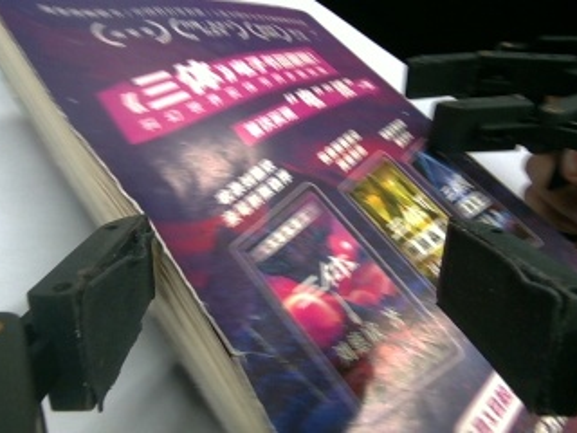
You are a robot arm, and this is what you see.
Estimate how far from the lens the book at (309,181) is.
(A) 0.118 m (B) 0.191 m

B

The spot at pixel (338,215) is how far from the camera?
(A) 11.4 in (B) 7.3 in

B

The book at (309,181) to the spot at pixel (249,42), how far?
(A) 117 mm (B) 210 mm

A

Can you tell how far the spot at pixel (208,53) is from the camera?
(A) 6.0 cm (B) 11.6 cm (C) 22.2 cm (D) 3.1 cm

C

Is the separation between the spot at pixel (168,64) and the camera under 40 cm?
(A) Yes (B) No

A

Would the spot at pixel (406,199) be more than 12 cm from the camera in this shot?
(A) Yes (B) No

A

